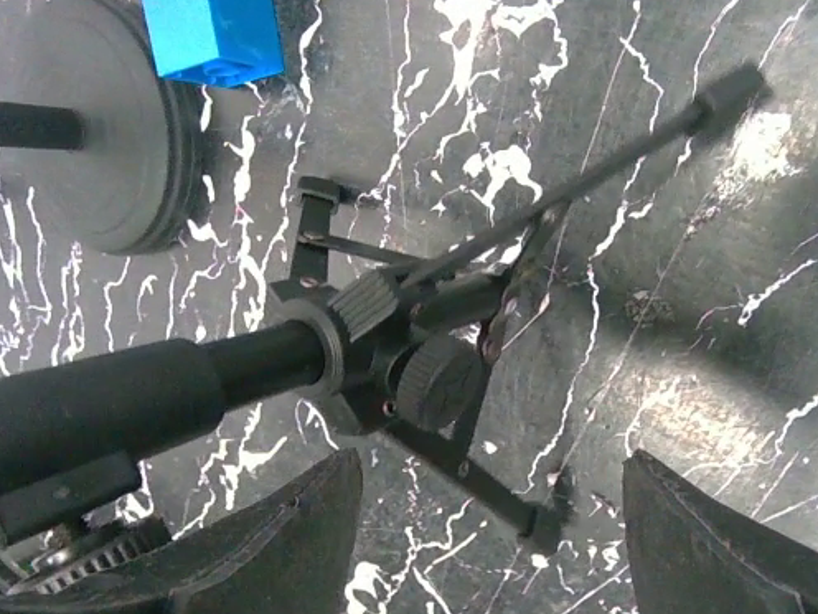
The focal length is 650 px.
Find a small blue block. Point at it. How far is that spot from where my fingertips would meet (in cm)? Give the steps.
Where the fingertips would meet: pixel (489, 467), depth ≈ 14.9 cm
Small blue block: pixel (215, 27), depth ≈ 21.8 cm
Ahead = object depth - fingertip depth = 21.8 - 14.9 = 6.9 cm
Right of the fingertips ≈ -9.4 cm
Down from the fingertips ≈ -14.0 cm
Distance = √(ahead² + right² + down²) = √(6.9² + (-9.4)² + (-14.0)²) = 18.2 cm
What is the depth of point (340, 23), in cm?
23.1
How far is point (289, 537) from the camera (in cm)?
10.0
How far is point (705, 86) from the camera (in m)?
0.19
